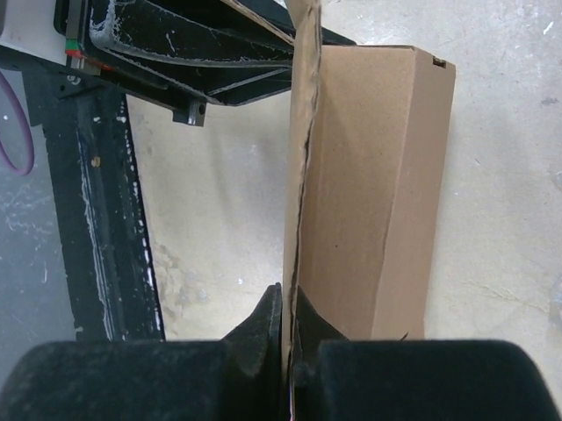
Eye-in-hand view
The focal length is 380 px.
Question: distance from point (486, 381) to the folded wall @ (368, 175)?
A: 9 centimeters
B: 16 centimeters
Answer: B: 16 centimeters

Question: what depth is the folded wall @ (368, 175) at
A: 84 centimeters
B: 19 centimeters
C: 178 centimeters
D: 40 centimeters
Answer: B: 19 centimeters

Question: I want to know how far point (35, 214) is from the camera.
A: 21 centimeters
B: 202 centimeters
C: 44 centimeters
D: 94 centimeters
Answer: C: 44 centimeters

Question: How much distance separates the camera from point (282, 142)?
A: 23 centimeters
B: 35 centimeters
C: 52 centimeters
Answer: B: 35 centimeters

Question: Camera distance of point (506, 143)?
A: 28 centimeters
B: 108 centimeters
C: 211 centimeters
D: 55 centimeters
Answer: A: 28 centimeters

Question: Which has more distance from the camera: point (486, 381) or point (214, 314)?
A: point (486, 381)
B: point (214, 314)
Answer: B: point (214, 314)

